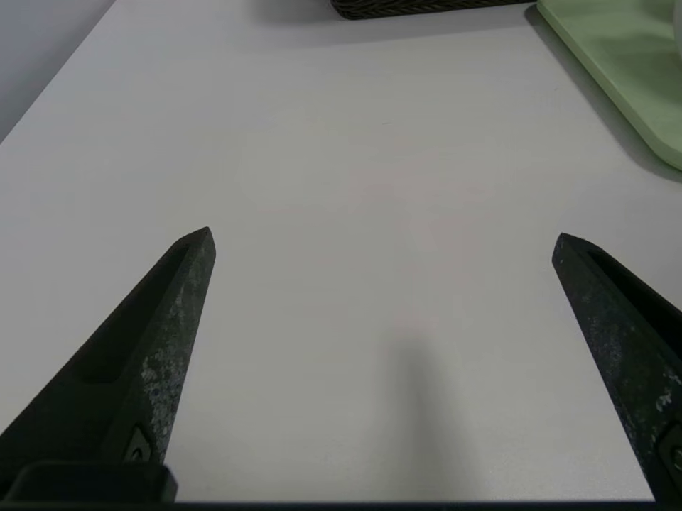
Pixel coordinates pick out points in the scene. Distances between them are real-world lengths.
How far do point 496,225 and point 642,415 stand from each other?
0.16 metres

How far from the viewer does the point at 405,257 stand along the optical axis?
22.4cm

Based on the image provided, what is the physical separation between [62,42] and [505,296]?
487 millimetres

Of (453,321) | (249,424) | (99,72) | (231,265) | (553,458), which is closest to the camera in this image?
(553,458)

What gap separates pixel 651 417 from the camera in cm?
8.3

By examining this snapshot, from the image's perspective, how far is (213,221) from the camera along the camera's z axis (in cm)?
25.7

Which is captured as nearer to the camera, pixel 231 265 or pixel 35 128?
pixel 231 265

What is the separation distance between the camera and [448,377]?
7.09 inches

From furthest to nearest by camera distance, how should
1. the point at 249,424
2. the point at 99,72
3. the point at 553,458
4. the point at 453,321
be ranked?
the point at 99,72 > the point at 453,321 > the point at 249,424 > the point at 553,458

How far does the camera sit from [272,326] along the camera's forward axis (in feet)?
0.67

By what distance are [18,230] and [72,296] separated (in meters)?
0.08

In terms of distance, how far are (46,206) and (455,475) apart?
0.28 meters

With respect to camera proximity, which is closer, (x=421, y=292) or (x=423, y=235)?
(x=421, y=292)

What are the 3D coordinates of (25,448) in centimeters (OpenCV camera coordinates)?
(-4.4, 2.7, 6.3)

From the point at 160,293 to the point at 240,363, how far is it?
107mm

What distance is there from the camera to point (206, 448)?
0.17 m

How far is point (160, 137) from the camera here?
32.3cm

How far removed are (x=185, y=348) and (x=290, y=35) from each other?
38.7 cm

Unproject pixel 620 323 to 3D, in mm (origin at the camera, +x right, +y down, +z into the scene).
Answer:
(57, 14, 92)

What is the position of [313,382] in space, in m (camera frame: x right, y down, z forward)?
(-0.011, 0.051, 0.185)

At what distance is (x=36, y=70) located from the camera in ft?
1.37

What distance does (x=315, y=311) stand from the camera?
208 millimetres

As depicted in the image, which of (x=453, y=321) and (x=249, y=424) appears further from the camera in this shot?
(x=453, y=321)
